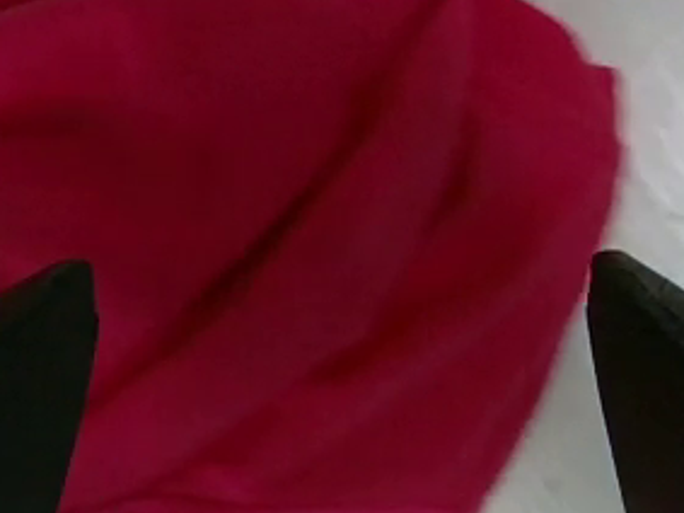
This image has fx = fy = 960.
[request] How far is it from the surface at (x=308, y=156) over to the surface at (x=590, y=395)?
[reply] around 11.9 cm
[request] How far is it from the surface at (x=165, y=509) over to the surface at (x=44, y=359)?
[reply] around 8.5 cm
[request] How far is it from the surface at (x=141, y=395) over to the surface at (x=56, y=95)?
[reply] around 6.4 cm
[request] Let me know whether the surface at (x=590, y=395) is farther from the camera than 14 cm. Answer yes or no.
[reply] yes
[request] Estimate the distance between the camera and the surface at (x=165, y=509).
[reply] around 20.5 cm
[request] Does the surface at (x=44, y=359) appear closer to the camera than the surface at (x=56, y=95) in this picture? Answer yes or no.
[reply] yes
[request] Is the surface at (x=661, y=444) more remote from the camera than the surface at (x=141, y=395)? Answer yes or no.
[reply] no
